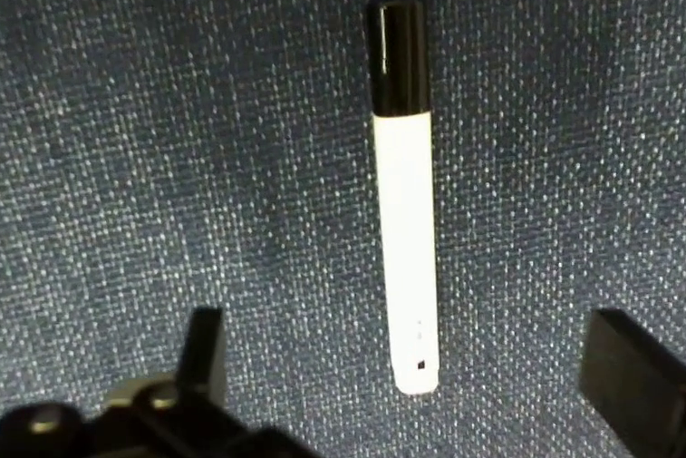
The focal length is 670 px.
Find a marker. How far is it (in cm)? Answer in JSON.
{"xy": [398, 35], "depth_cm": 19.7}
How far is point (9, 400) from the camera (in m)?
0.246
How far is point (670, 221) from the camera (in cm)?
24.2
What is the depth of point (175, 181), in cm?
22.0
